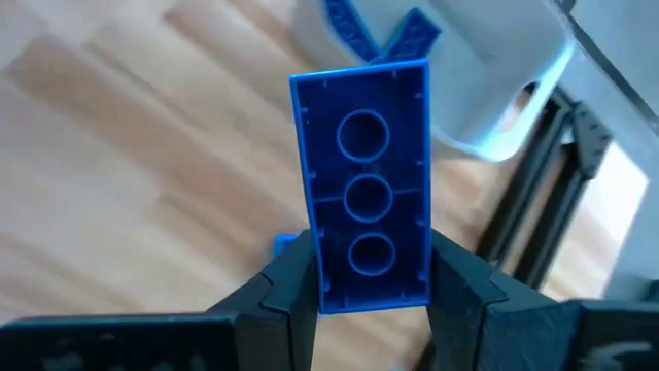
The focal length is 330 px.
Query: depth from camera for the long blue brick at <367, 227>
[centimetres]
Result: About 8.9 cm.
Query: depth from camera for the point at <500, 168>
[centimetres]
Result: About 34.4 cm.
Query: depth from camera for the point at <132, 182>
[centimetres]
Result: About 23.1 cm.
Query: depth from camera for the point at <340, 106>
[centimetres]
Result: About 8.2 cm.
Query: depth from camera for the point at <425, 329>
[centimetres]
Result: About 30.6 cm.
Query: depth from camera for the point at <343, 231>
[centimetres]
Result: About 8.9 cm.
